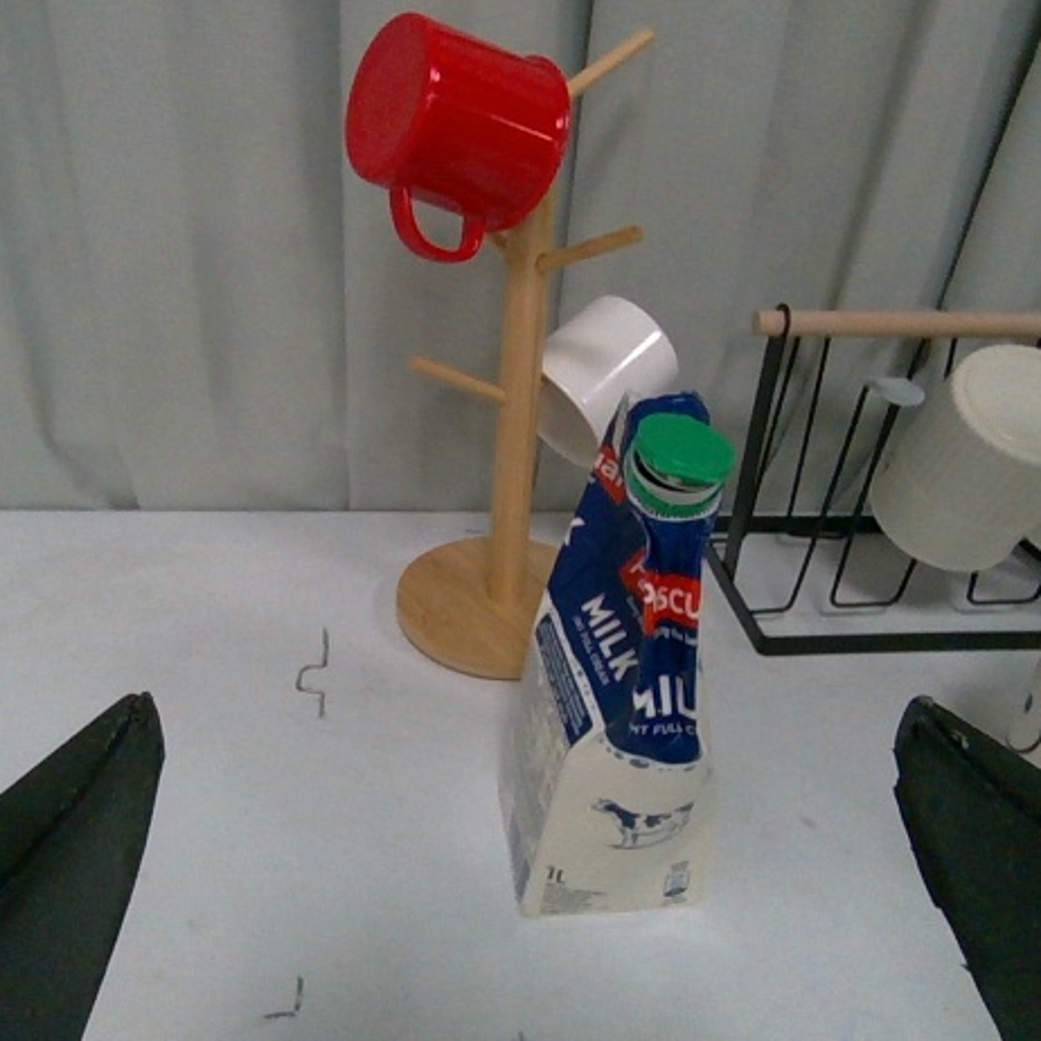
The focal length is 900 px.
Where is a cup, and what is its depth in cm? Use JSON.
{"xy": [458, 122], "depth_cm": 34.2}
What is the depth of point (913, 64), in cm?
45.4
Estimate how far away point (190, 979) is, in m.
0.335
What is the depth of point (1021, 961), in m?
0.082
